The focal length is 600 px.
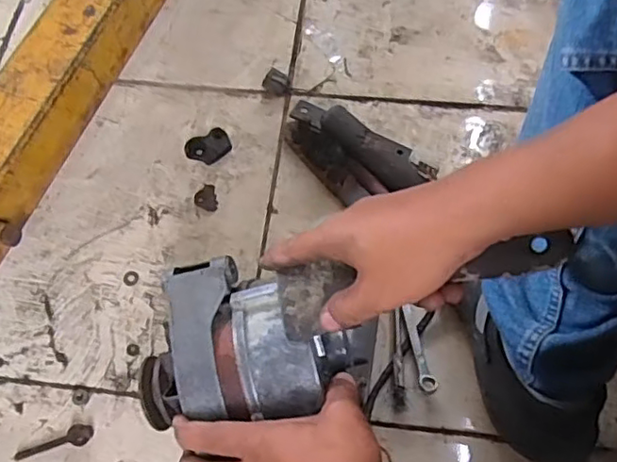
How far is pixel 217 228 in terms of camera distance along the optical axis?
0.716 metres

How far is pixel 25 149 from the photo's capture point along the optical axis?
1.890 feet

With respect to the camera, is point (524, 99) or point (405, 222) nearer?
point (405, 222)

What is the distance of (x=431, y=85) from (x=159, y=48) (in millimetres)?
373

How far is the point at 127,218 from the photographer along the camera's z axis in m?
0.721

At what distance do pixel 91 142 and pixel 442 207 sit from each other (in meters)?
0.575

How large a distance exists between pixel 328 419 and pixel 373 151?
39.4 cm

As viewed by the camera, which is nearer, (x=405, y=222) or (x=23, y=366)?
(x=405, y=222)

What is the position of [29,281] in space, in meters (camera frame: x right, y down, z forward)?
(-0.319, 0.058, 0.688)

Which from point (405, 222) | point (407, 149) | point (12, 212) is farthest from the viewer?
point (407, 149)

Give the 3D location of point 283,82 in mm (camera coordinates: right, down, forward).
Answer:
(-33, -194, 786)

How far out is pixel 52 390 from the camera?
2.086 ft

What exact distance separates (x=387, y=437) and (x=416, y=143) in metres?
0.357

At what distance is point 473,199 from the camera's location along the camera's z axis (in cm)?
31.3

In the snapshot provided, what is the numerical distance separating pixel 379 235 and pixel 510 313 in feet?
0.703

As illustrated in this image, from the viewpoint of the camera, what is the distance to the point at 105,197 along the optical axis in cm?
73.4

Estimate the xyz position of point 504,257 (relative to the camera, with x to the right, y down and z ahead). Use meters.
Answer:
(0.116, 0.016, 0.358)

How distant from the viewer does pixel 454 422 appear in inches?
24.17

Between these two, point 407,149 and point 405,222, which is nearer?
point 405,222

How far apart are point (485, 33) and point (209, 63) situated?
0.379 metres

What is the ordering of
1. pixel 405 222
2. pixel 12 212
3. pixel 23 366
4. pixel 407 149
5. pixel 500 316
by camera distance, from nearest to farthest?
pixel 405 222, pixel 500 316, pixel 12 212, pixel 23 366, pixel 407 149

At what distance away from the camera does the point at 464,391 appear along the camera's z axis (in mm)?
625

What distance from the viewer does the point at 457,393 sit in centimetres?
62.4
